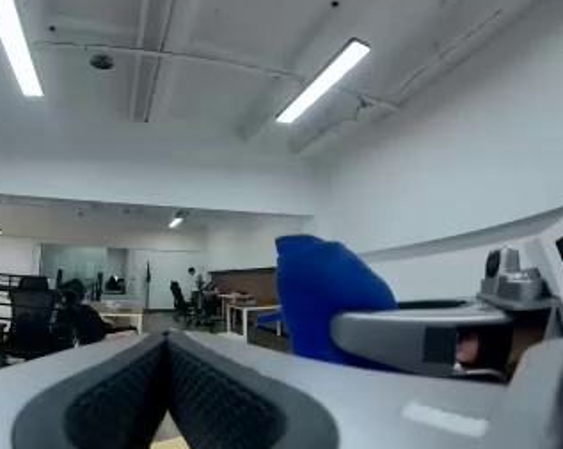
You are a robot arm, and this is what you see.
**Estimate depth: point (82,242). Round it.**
Approx. 413 centimetres

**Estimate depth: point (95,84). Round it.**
Approx. 249 centimetres

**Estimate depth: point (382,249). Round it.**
Approx. 391 centimetres

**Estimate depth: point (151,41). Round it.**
Approx. 218 centimetres

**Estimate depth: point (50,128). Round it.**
Approx. 242 centimetres

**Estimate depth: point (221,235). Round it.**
Approx. 597 centimetres

